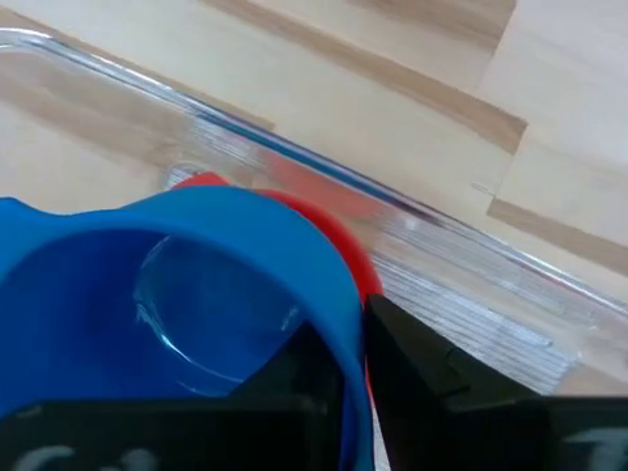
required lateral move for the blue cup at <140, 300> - Left
